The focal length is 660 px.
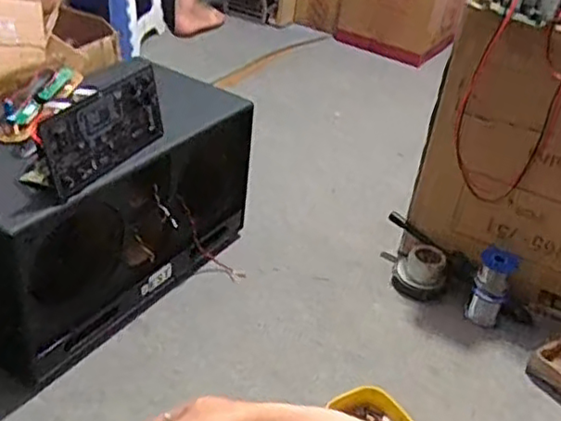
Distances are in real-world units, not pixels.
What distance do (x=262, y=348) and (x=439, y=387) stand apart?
288mm

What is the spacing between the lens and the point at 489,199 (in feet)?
3.624

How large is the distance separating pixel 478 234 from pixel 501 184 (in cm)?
9.6

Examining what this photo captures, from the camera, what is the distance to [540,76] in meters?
1.049

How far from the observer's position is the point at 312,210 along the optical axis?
4.590ft

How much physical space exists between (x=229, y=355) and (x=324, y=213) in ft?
1.463

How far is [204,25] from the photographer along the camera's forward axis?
240.1cm

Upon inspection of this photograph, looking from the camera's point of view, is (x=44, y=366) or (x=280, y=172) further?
(x=280, y=172)

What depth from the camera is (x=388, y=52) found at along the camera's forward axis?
227.0cm

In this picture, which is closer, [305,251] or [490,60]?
[490,60]

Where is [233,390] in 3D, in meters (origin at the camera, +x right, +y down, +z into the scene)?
(-0.072, 0.275, 1.010)

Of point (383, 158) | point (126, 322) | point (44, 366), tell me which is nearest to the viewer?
point (44, 366)

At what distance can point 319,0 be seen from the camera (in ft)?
7.748

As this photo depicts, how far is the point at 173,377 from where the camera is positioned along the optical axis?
3.320ft

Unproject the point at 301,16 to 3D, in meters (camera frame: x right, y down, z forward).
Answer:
(0.078, -0.712, 2.415)

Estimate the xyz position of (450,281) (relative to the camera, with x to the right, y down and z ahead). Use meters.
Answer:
(0.312, 0.130, 1.204)

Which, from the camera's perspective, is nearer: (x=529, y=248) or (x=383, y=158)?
(x=529, y=248)

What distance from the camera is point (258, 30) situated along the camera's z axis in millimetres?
2443

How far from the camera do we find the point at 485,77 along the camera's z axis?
1.068m

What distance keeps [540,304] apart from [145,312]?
692mm

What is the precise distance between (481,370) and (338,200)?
19.95 inches

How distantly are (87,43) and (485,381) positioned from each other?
99.8cm

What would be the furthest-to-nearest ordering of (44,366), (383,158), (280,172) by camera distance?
1. (383,158)
2. (280,172)
3. (44,366)
